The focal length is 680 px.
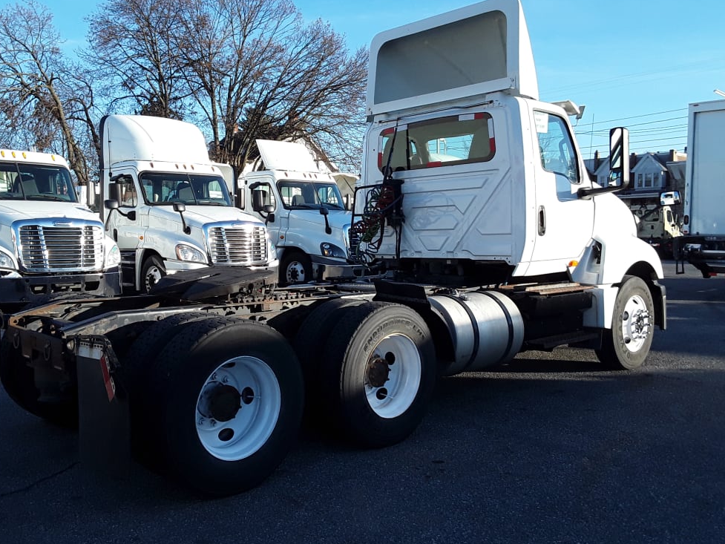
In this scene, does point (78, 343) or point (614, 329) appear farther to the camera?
point (614, 329)

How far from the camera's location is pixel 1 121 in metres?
28.8

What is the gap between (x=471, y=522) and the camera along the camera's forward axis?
148 inches

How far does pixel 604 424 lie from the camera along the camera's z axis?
5.52 m

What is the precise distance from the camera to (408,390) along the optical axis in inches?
202

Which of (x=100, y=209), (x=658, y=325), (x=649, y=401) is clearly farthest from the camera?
(x=100, y=209)

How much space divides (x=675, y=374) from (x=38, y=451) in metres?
6.14

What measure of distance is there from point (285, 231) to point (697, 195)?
851cm

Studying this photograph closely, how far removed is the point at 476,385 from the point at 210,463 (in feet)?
11.8

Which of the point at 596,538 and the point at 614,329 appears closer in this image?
the point at 596,538

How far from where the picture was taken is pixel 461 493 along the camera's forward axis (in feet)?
13.6

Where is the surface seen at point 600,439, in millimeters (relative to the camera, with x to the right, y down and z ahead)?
(1778, 1253, 5144)

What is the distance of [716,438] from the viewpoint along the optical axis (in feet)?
16.9

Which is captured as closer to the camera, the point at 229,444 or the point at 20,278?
the point at 229,444

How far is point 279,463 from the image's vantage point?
4279 mm

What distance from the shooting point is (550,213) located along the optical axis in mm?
6446

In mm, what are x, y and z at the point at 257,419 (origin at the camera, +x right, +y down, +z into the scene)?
(-669, 936, 4291)

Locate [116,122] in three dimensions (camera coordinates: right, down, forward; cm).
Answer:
(-482, -293, 1322)

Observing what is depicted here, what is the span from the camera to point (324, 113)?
30401 mm

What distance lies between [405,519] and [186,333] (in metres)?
1.63

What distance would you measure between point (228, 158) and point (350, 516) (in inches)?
1100

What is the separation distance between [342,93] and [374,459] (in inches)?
1085

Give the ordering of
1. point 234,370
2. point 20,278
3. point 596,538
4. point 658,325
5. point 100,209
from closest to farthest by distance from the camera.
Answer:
point 596,538 → point 234,370 → point 658,325 → point 20,278 → point 100,209
